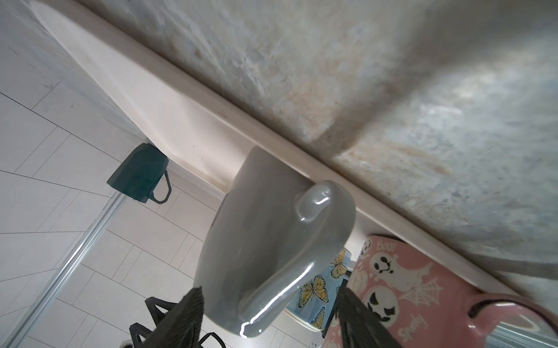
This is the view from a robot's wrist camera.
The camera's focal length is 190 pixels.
> Suppose a toss meant for the handle at pixel [328, 235] hit the mug at pixel [433, 311] instead. Did it go wide to the right or left of the target, as seen by the camera?
right
> If I tell someone standing where the camera is to look left of the handle at pixel [328, 235] to find the mug at pixel [433, 311], is that correct advice?
no
> If the rule is 'grab the mug at pixel [433, 311] unless it is closer to the camera than the handle at pixel [328, 235]', should the mug at pixel [433, 311] be grabbed?
yes
